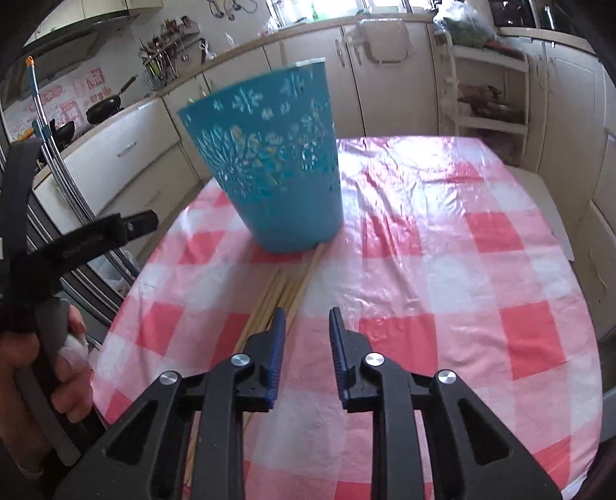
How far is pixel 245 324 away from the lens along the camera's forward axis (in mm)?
182

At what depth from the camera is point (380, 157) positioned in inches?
12.33

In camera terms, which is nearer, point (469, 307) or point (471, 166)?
point (469, 307)

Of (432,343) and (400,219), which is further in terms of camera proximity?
(400,219)

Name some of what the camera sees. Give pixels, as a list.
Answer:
- white shelf rack (488, 88)

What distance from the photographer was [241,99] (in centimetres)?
11.3

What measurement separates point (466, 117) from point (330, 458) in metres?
0.980

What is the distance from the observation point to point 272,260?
0.742ft

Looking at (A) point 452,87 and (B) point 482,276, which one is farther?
(A) point 452,87

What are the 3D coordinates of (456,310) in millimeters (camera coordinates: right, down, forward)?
(106, 38, 141)

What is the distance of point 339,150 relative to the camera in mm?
354

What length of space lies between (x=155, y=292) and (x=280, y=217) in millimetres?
178

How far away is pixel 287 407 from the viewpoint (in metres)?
0.128

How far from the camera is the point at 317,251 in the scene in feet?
0.702

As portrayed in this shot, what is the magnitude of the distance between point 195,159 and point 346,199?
1421 millimetres

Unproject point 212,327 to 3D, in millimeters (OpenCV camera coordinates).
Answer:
(-82, 60, 187)

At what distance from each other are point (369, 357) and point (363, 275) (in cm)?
11.6

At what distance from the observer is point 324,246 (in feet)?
0.724
